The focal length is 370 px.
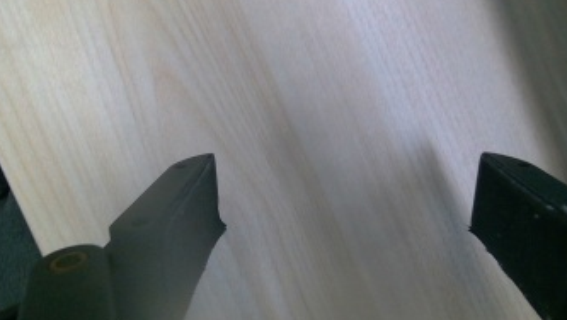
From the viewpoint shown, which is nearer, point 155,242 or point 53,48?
point 155,242

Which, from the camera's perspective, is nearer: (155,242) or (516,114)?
(155,242)

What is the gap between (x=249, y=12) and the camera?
129mm

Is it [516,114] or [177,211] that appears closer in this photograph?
[177,211]

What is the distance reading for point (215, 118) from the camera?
134 mm

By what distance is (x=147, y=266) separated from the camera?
0.07 meters

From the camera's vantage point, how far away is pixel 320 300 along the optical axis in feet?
0.44

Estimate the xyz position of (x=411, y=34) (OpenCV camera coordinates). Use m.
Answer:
(0.043, -0.042, 0.121)

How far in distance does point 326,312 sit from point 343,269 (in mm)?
17

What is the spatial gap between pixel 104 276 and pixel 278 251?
79mm

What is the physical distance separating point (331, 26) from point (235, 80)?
0.04m

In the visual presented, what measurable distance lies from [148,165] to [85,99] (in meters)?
0.03

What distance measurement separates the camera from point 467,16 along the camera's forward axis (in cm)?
11.8

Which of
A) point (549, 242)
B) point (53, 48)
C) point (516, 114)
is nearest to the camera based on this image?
point (549, 242)

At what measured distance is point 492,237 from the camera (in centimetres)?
8.4

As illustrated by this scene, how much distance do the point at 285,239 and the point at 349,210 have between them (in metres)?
0.03

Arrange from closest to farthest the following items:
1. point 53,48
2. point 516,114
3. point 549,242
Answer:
point 549,242
point 516,114
point 53,48

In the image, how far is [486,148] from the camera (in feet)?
0.40

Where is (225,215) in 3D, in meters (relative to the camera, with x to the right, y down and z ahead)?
(-0.021, 0.020, 0.137)

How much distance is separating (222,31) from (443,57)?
0.08m

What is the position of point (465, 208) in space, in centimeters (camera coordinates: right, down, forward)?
(6.3, 1.7, 12.4)

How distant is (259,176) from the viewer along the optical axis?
134 mm

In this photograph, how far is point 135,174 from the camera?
0.14 metres
